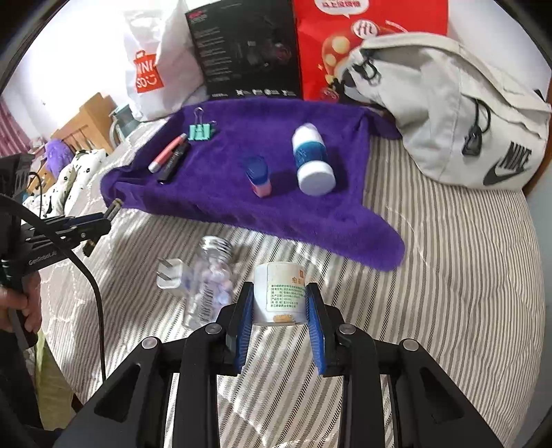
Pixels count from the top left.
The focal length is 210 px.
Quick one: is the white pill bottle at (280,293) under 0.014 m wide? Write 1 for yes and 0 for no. 0
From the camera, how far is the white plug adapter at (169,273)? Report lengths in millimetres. I'd say 167 mm.
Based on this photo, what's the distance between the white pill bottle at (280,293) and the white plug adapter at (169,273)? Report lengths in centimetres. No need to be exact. Best guess: 12 cm.
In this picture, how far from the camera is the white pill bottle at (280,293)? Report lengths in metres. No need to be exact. About 0.10 m.
